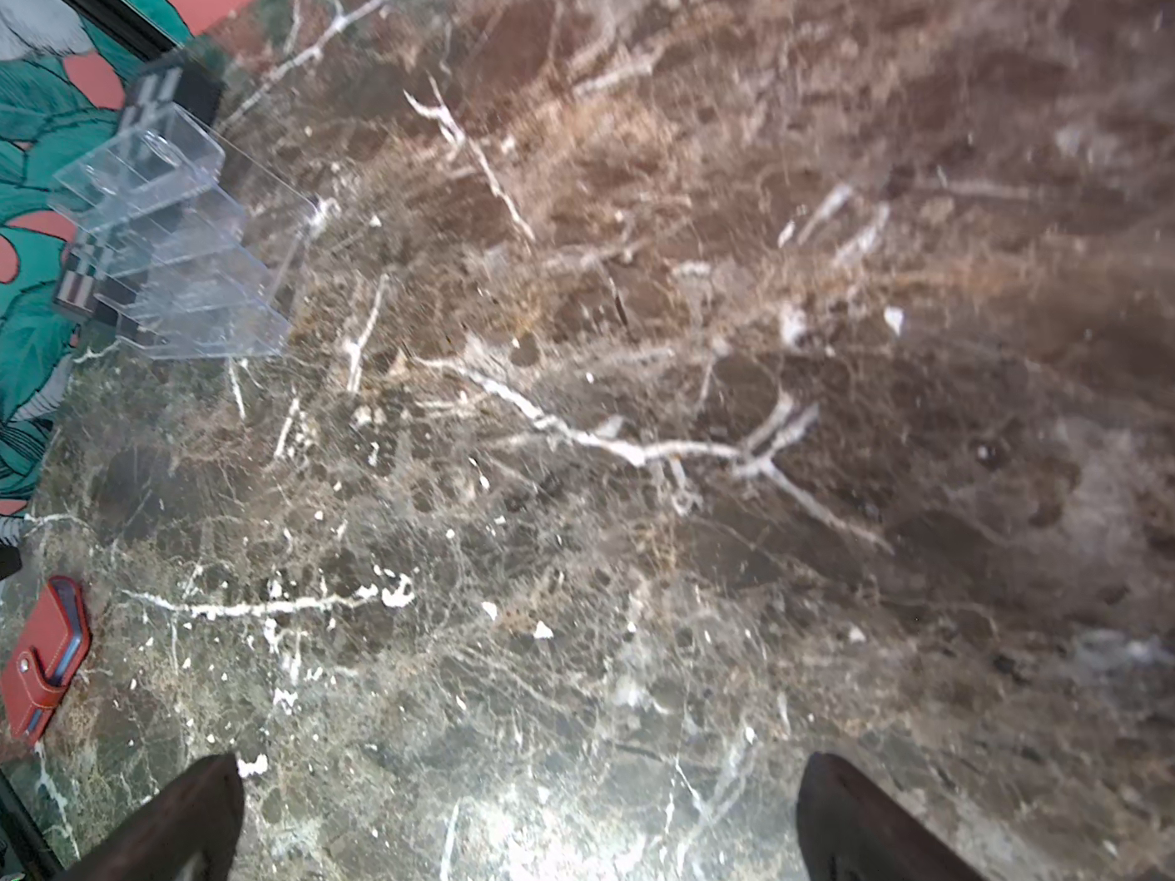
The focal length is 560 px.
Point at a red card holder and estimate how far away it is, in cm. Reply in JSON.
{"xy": [52, 646], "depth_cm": 45.3}
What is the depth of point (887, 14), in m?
0.207
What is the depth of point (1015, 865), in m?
0.144
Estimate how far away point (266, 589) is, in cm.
33.9
